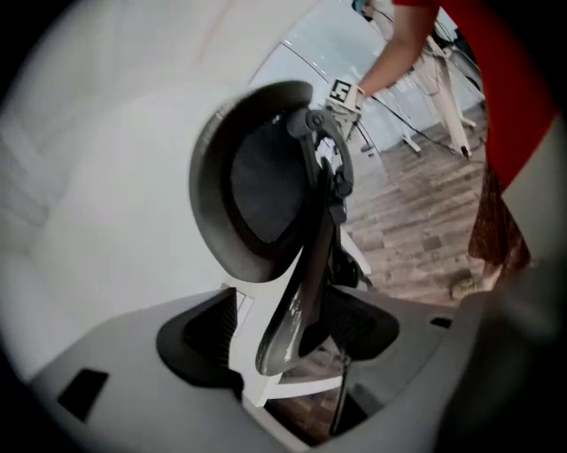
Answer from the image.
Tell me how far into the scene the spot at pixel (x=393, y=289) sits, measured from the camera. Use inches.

Approx. 28.7 inches

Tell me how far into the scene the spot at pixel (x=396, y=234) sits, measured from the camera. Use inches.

Approx. 37.1 inches

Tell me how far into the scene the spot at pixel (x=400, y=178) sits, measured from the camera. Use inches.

Approx. 47.8 inches

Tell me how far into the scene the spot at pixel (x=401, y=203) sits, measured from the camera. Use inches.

Approx. 41.5 inches

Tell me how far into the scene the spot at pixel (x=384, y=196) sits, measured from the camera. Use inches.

Approx. 50.1 inches

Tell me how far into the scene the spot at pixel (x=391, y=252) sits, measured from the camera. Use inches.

Approx. 35.5 inches

